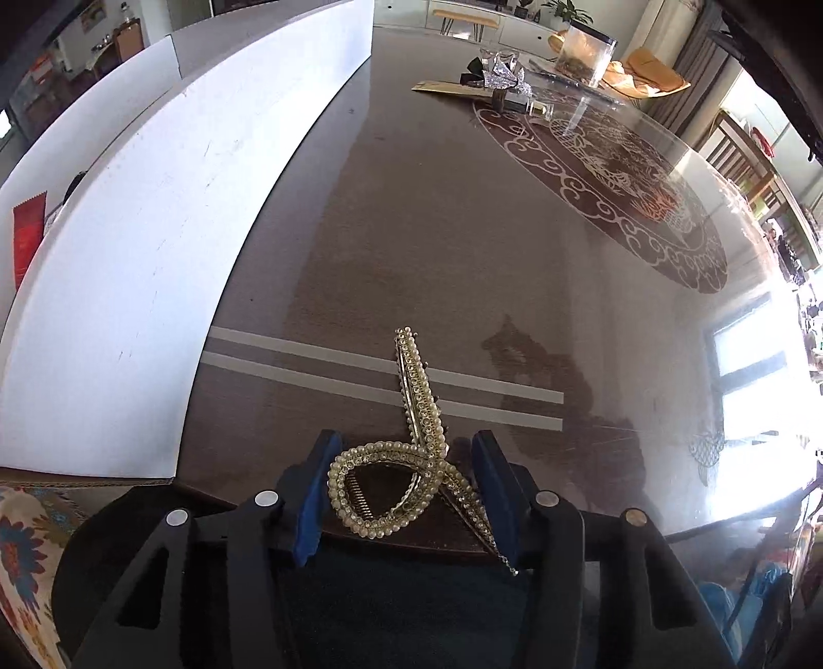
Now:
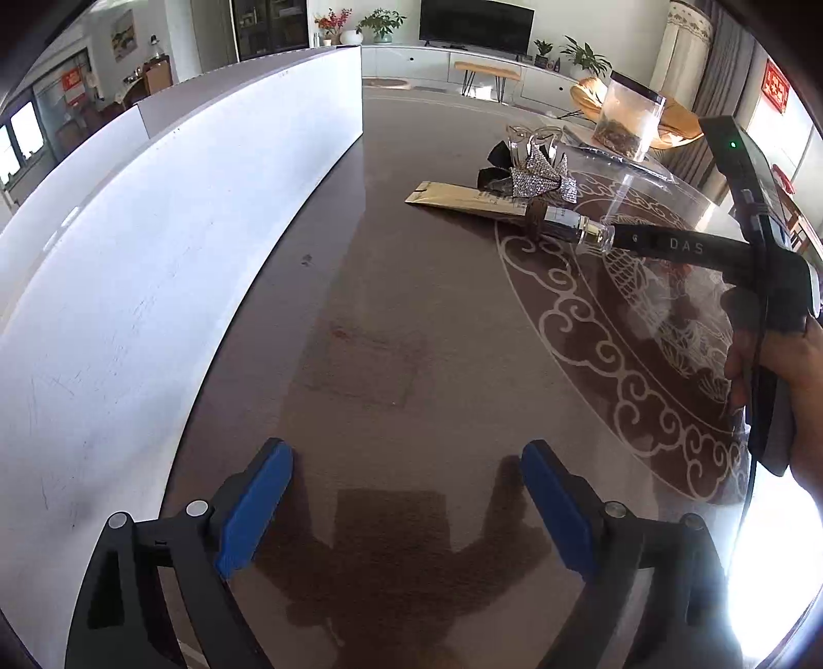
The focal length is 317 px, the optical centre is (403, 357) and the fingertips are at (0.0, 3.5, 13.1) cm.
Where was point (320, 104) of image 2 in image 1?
[345, 31]
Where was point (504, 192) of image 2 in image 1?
[478, 85]
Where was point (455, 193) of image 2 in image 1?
[444, 85]
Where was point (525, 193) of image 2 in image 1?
[493, 86]
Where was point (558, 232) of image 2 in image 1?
[516, 107]
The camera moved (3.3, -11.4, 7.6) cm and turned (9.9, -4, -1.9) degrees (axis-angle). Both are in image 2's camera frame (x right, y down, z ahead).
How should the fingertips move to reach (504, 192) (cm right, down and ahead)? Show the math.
Same point in image 1: (478, 85)
Lens distortion: too large to triangulate
Depth ≈ 17.6 cm
Right of the camera ≈ 6.5 cm
Down from the camera ≈ -10.6 cm
Offset = (right, down, depth) - fingertips = (6.5, -10.6, 17.6) - (0.0, 3.5, 13.1) = (6.5, -14.1, 4.5) cm
Between the fingers? no
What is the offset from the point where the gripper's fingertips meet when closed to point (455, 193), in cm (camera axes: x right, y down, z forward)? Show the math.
Same point in image 1: (444, 85)
Lens distortion: too large to triangulate
Depth ≈ 18.8 cm
Right of the camera ≈ 3.5 cm
Down from the camera ≈ -10.9 cm
Offset = (right, down, depth) - fingertips = (3.5, -10.9, 18.8) - (0.0, 3.5, 13.1) = (3.5, -14.4, 5.7) cm
Between the fingers? no
